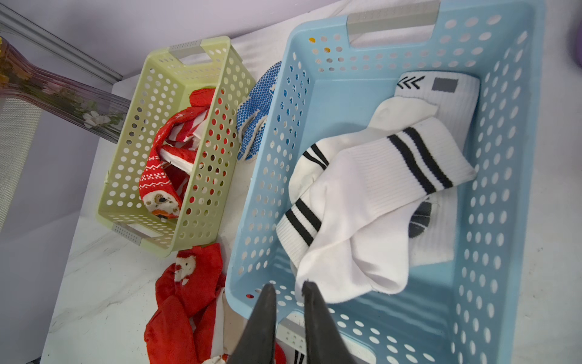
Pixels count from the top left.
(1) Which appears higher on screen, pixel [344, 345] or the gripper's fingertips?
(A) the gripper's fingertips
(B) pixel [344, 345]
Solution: (A) the gripper's fingertips
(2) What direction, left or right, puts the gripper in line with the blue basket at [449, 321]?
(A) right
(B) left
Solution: (A) right
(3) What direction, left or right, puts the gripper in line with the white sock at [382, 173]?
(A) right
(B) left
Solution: (A) right
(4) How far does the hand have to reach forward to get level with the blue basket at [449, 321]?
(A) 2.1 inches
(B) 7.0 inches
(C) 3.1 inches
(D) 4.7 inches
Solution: (A) 2.1 inches
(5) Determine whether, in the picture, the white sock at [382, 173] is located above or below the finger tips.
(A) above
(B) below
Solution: (A) above
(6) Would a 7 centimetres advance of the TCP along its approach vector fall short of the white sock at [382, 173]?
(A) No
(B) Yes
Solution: (B) Yes
